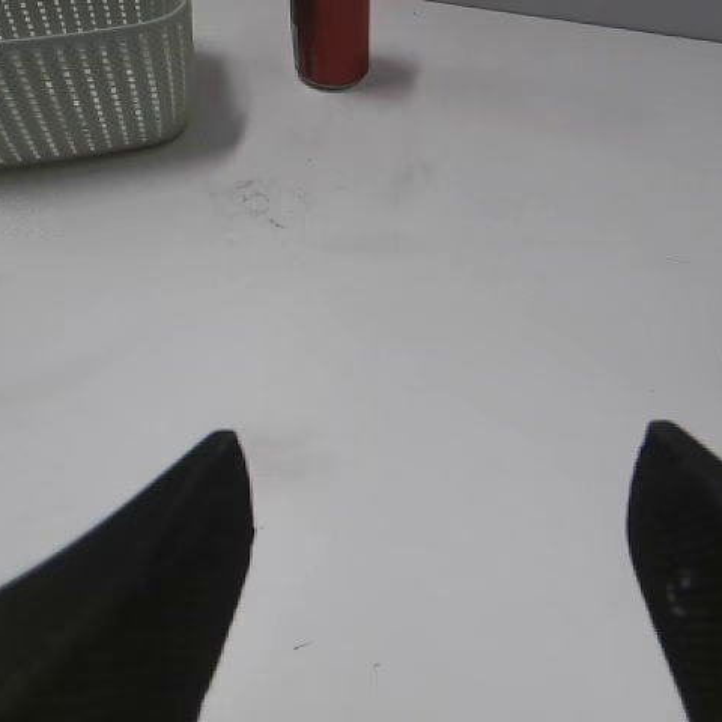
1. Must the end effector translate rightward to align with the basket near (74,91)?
No.
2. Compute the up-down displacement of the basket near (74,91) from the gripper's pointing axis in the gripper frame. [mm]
Up by 24 mm.
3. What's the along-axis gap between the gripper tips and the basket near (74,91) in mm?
349 mm.
